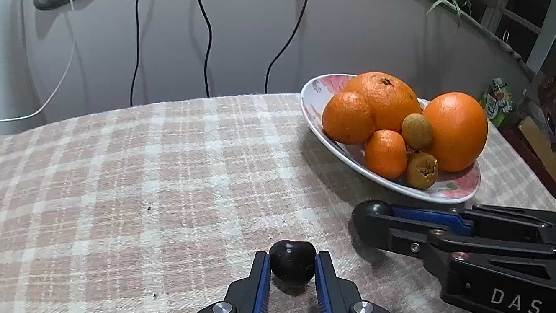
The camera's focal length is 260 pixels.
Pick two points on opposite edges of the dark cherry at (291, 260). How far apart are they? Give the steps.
Real span ≈ 2.3 cm
Edges: (290, 286), (293, 240)
Span in the image = √((293 − 290)² + (286 − 240)²) = 46 px
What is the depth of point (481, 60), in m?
0.541
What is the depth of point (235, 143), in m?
0.197
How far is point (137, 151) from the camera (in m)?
0.169
